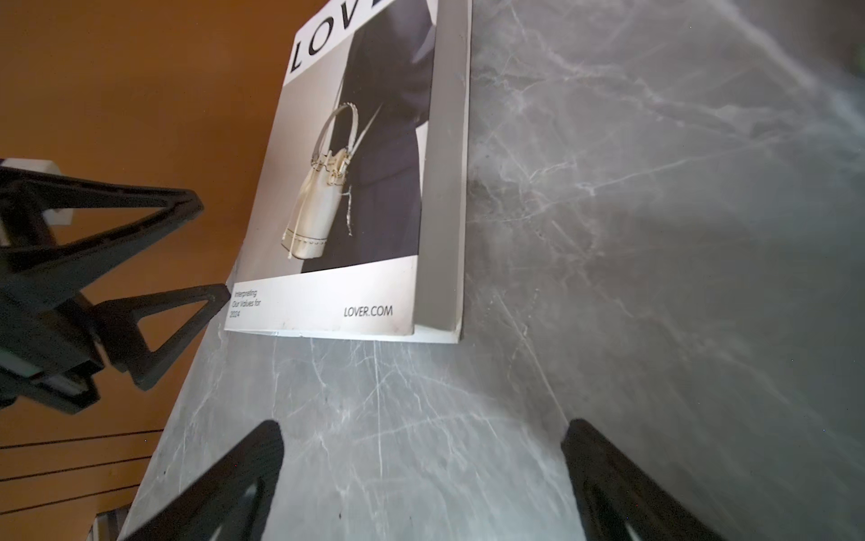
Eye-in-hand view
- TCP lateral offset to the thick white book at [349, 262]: left: 36 millimetres
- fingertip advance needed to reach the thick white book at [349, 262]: 79 millimetres
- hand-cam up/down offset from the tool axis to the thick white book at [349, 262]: up: 17 millimetres
